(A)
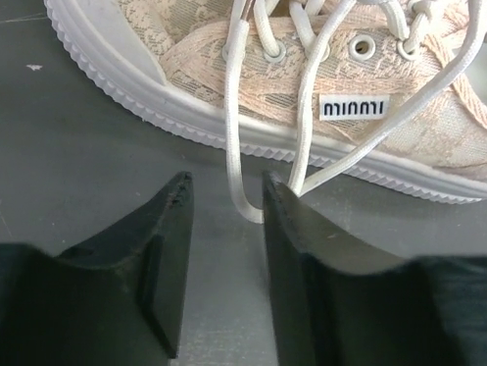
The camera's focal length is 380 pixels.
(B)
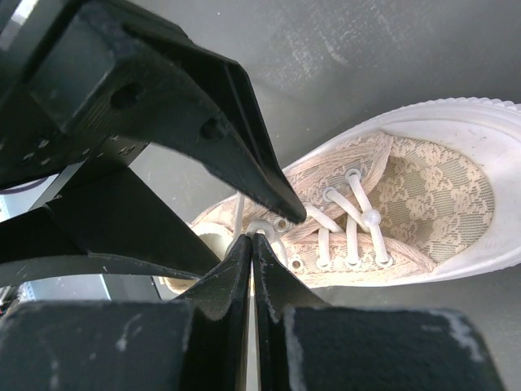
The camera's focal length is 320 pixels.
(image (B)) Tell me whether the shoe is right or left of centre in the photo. right
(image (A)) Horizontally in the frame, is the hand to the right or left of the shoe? left
